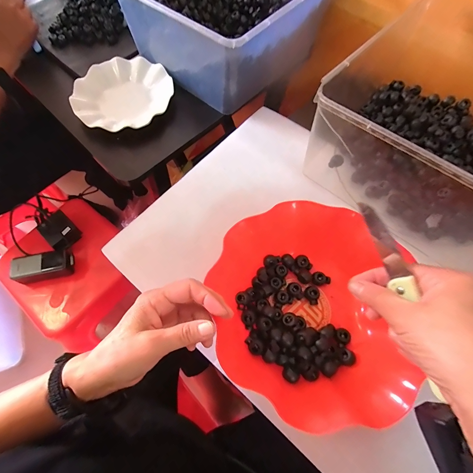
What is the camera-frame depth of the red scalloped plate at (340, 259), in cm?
31.8
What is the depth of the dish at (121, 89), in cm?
52.2
